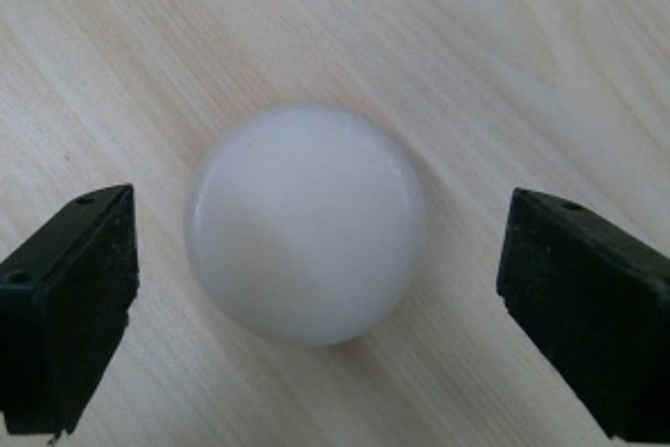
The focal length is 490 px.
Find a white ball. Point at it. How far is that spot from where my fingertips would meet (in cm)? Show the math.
Where the fingertips would meet: at (308, 204), depth ≈ 11.2 cm
White ball: at (305, 220), depth ≈ 12.6 cm
Forward = object depth - fingertip depth = 12.6 - 11.2 = 1.4 cm
Right of the fingertips ≈ 0.0 cm
Down from the fingertips ≈ 0.5 cm
Distance = √(forward² + right² + down²) = √(1.4² + 0.0² + 0.5²) = 1.5 cm
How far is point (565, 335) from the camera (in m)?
0.078
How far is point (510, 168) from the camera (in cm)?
16.0
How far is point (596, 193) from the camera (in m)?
0.159
